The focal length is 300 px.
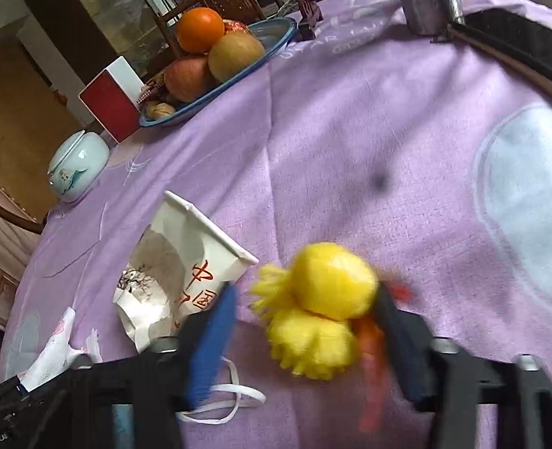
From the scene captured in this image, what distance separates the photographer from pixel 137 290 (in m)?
0.161

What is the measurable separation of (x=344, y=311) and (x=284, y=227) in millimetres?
83

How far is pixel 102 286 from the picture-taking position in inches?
9.49

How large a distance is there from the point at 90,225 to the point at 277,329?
1.140 feet

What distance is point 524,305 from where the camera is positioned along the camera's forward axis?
0.278 feet

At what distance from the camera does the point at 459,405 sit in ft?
0.159

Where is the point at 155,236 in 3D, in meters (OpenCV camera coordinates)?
(-0.071, 0.007, 0.167)

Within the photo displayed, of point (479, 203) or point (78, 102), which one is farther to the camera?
point (78, 102)

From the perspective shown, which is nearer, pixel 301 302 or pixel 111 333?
pixel 301 302

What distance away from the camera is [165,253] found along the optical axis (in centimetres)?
16.3

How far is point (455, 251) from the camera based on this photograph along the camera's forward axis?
4.50 inches

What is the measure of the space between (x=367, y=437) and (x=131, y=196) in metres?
0.320

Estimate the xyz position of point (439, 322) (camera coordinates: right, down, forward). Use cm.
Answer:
(6.4, 4.0, 10.1)

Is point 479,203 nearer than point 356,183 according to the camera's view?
Yes

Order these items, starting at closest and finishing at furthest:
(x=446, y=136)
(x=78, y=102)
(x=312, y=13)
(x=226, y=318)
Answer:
1. (x=226, y=318)
2. (x=446, y=136)
3. (x=312, y=13)
4. (x=78, y=102)

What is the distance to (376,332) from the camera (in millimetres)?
101

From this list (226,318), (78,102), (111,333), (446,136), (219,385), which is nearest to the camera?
(226,318)

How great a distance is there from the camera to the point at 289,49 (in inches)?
14.54

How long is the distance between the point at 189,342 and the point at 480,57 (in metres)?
0.284

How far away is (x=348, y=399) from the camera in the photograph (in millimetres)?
103

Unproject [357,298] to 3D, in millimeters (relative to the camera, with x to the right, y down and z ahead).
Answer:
(27, 26, 98)

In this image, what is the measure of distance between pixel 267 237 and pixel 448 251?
10.1 cm

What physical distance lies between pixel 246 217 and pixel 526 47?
0.268m
